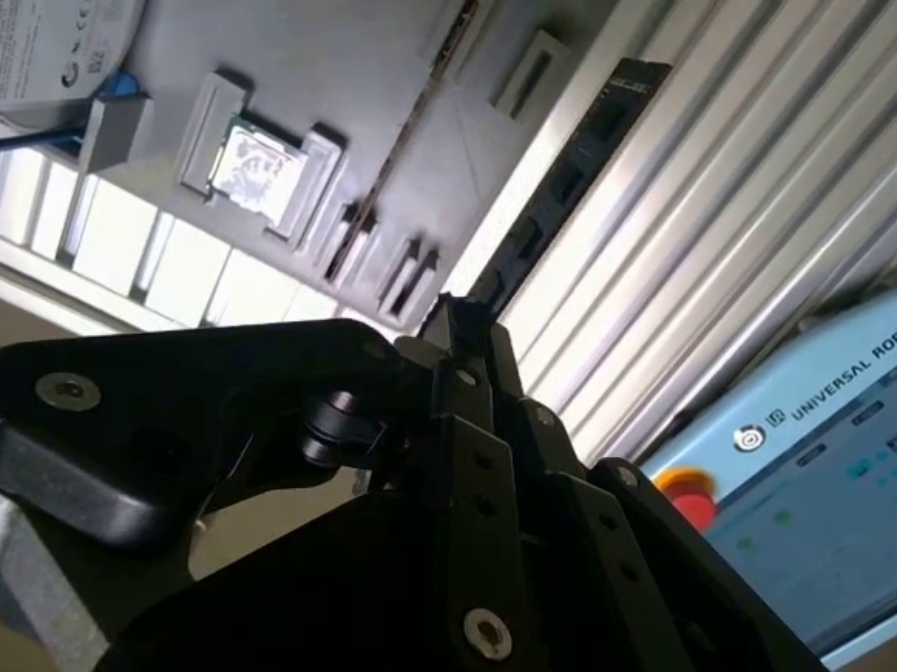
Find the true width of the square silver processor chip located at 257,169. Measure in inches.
About 1.4 in

